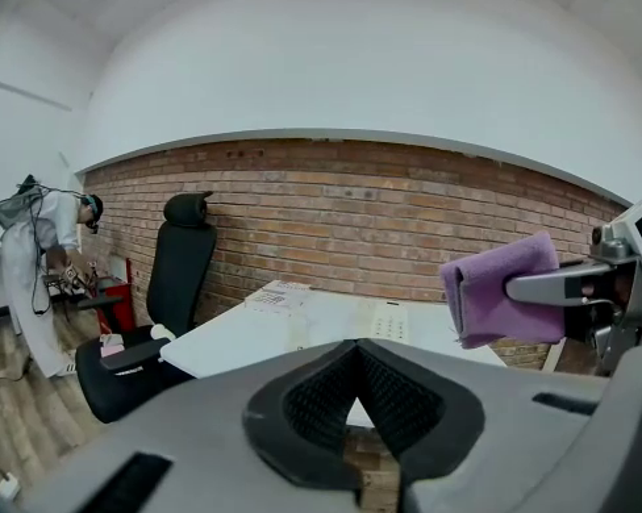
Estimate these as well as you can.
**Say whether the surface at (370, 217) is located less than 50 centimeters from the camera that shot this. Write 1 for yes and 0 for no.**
0

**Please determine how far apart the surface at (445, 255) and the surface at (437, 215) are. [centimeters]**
18.4 centimeters.

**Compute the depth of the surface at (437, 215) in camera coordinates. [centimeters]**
75.0 centimeters.

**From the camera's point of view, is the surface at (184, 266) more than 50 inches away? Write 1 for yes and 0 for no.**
0

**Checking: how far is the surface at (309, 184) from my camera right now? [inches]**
34.1 inches.

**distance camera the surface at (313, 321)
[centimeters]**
61.1 centimeters.

